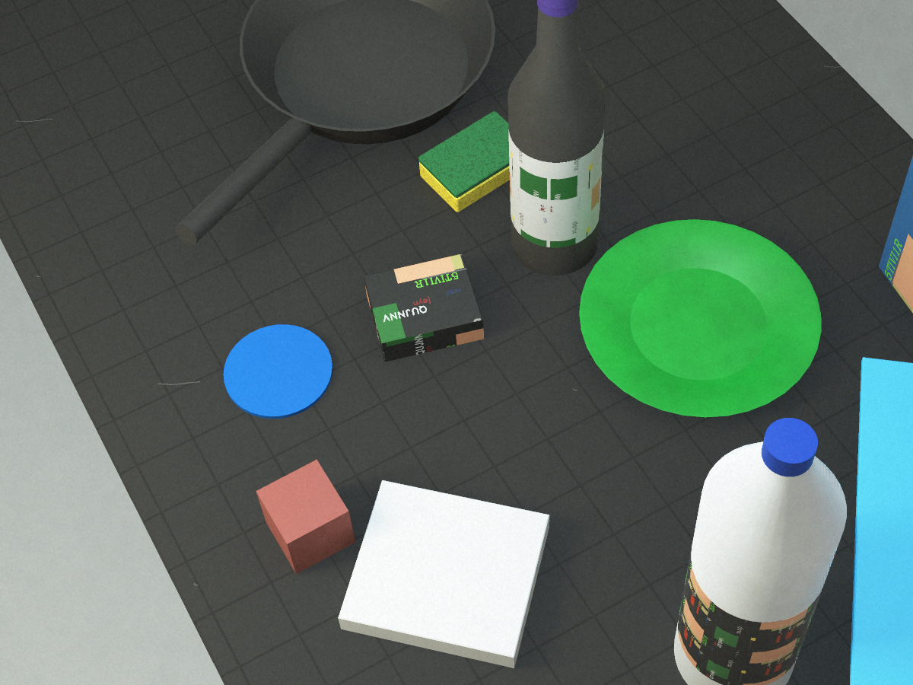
Quick one: depth of the sponge @ (x=469, y=162)?
=> 137.3 centimeters or so.
Order pixel (x=182, y=14) and the plate @ (x=700, y=318) by distance to the camera: which is closest?
=> The plate @ (x=700, y=318).
Which sits in front relative to the camera, pixel (x=786, y=535) or the box @ (x=446, y=573)?
=> Pixel (x=786, y=535).
What's the camera depth reading for pixel (x=425, y=628)?
=> Around 113.4 centimeters.
What distance is there between the plate @ (x=700, y=318) and the cube @ (x=306, y=516)?
=> It's about 37.8 centimeters.
Pick the nearer of pixel (x=516, y=241) and pixel (x=704, y=683).
=> Looks like pixel (x=704, y=683).
Estimate the distance from the camera to the cube @ (x=306, y=516).
=> Looks like 115.6 centimeters.
